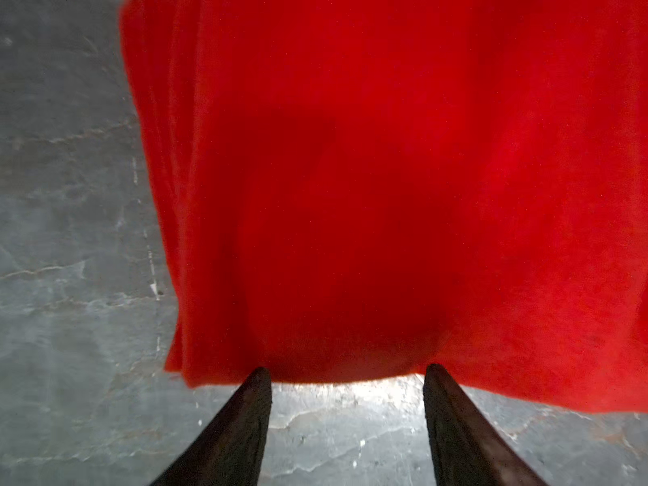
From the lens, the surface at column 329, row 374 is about 101 millimetres away.
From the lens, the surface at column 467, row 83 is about 73 millimetres away.
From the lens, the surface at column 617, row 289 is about 79 millimetres away.
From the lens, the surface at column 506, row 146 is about 76 millimetres away.
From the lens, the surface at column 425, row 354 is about 94 millimetres away.
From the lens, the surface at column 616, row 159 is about 74 millimetres away.
